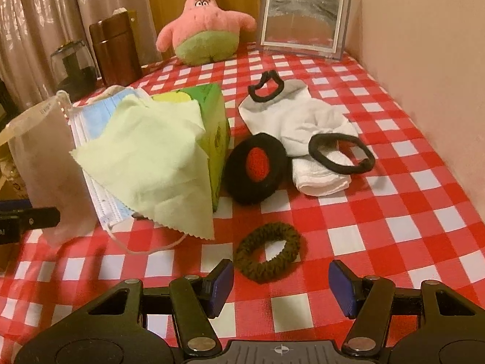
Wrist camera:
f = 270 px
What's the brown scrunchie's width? 5.5cm.
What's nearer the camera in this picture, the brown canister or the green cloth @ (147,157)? The green cloth.
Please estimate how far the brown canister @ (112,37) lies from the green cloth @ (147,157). 55.5cm.
